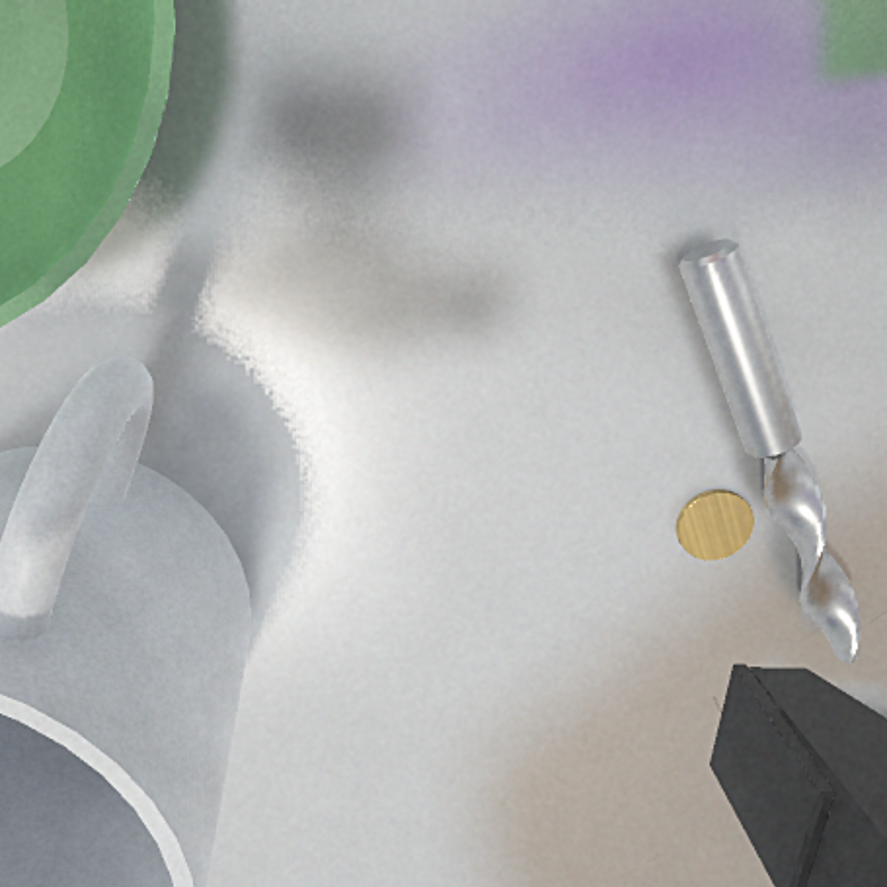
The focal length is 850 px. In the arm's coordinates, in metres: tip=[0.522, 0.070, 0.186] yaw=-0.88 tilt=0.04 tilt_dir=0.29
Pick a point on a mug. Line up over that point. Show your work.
Mug: pixel (67, 675)
Where the gripper would land: (339, 415)
Offset right in the image ≈ -0.040 m
Offset up in the image ≈ -0.016 m
Image right, in the arm's axes = (cos(yaw), sin(yaw)) = (cos(-0.88), sin(-0.88)) = (0.637, -0.771)
Image up, in the arm's axes = (-sin(yaw), cos(yaw)) = (0.771, 0.637)
Move = offset right × image right + offset up × image up = -0.040 × (0.637, -0.771) + (-0.016) × (0.771, 0.637) = (-0.038, 0.021) m
Goal = tip + move = (0.522, 0.070) + (-0.038, 0.021) = (0.484, 0.091) m
Distance to move = √((-0.038)² + 0.021²) = 0.043 m
Lined up before the move (within 0.02 m)? 0.043 ≥ 0.02, so no
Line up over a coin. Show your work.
Coin: pixel (714, 525)
Where the gripper would land: (339, 415)
Offset right in the image ≈ 0.090 m
Offset up in the image ≈ -0.026 m
Image right, in the arm's axes = (cos(yaw), sin(yaw)) = (cos(-0.88), sin(-0.88)) = (0.637, -0.771)
Image up, in the arm's axes = (-sin(yaw), cos(yaw)) = (0.771, 0.637)
Move = offset right × image right + offset up × image up = 0.090 × (0.637, -0.771) + (-0.026) × (0.771, 0.637) = (0.037, -0.086) m
Goal = tip + move = (0.522, 0.070) + (0.037, -0.086) = (0.559, -0.016) m
Distance to move = √(0.037² + (-0.086)²) = 0.094 m
Lined up before the move (within 0.02 m)? 0.094 ≥ 0.02, so no
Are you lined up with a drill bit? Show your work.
Drill bit: pixel (771, 429)
Where the gripper would land: (339, 415)
Offset right in the image ≈ 0.093 m
Offset up in the image ≈ 0.001 m
Image right, in the arm's axes = (cos(yaw), sin(yaw)) = (cos(-0.88), sin(-0.88)) = (0.637, -0.771)
Image up, in the arm's axes = (-sin(yaw), cos(yaw)) = (0.771, 0.637)
Move = offset right × image right + offset up × image up = 0.093 × (0.637, -0.771) + 0.001 × (0.771, 0.637) = (0.060, -0.071) m
Goal = tip + move = (0.522, 0.070) + (0.060, -0.071) = (0.582, -0.001) m
Distance to move = √(0.060² + (-0.071)²) = 0.093 m
Lined up (within 0.02 m)? 0.093 ≥ 0.02, so no
